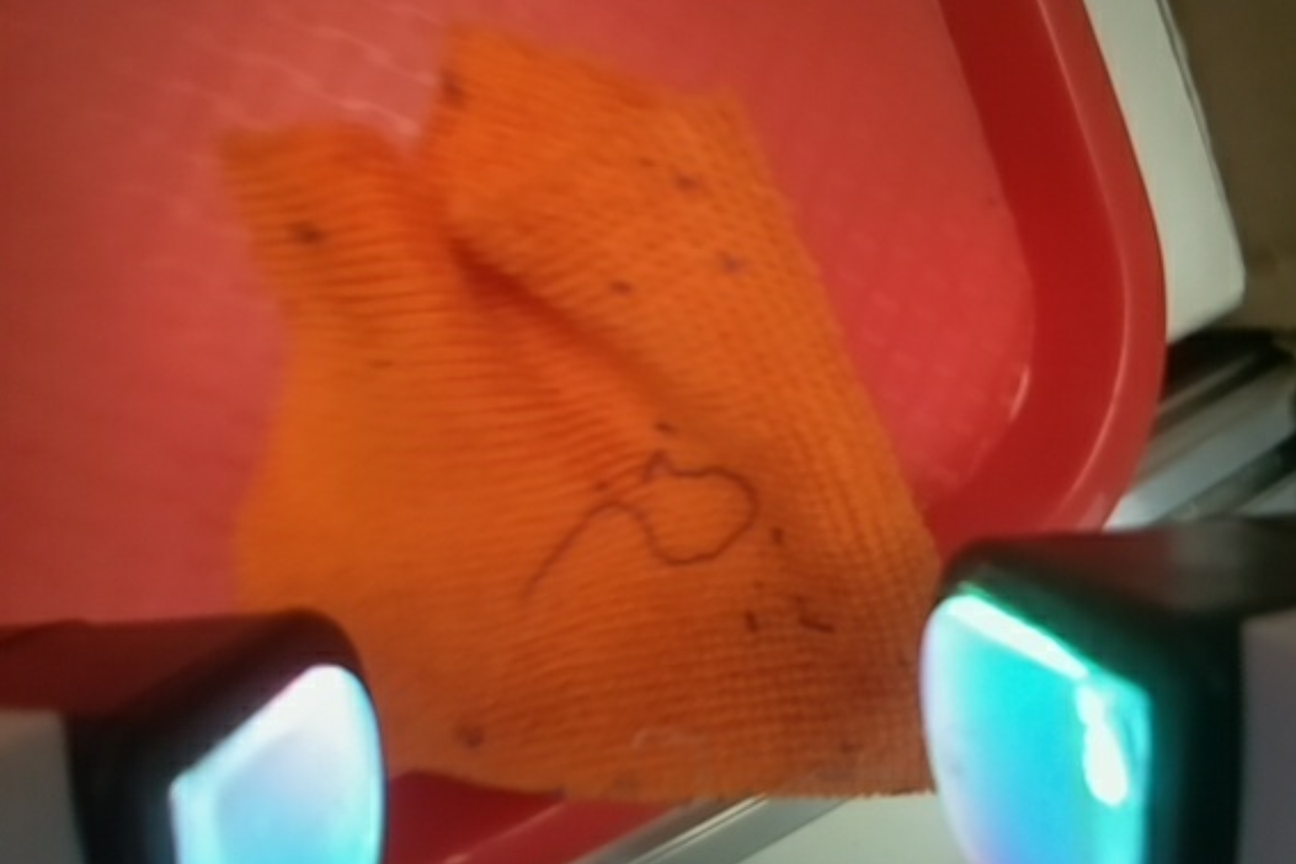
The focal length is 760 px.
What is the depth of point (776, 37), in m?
0.128
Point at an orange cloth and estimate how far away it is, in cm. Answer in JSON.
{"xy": [579, 478], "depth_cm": 9.9}
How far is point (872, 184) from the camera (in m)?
0.133
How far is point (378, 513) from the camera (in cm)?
9.7
